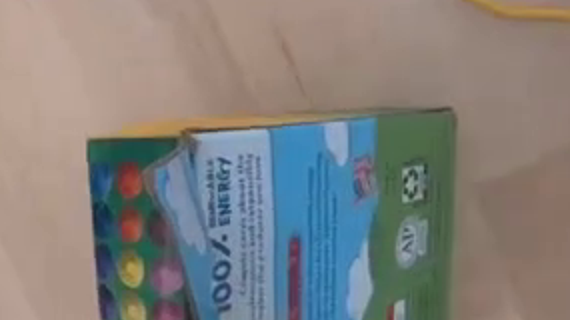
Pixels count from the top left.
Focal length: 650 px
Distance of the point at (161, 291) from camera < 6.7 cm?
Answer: no
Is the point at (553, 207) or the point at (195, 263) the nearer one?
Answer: point at (195, 263)
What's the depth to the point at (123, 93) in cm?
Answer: 19.4
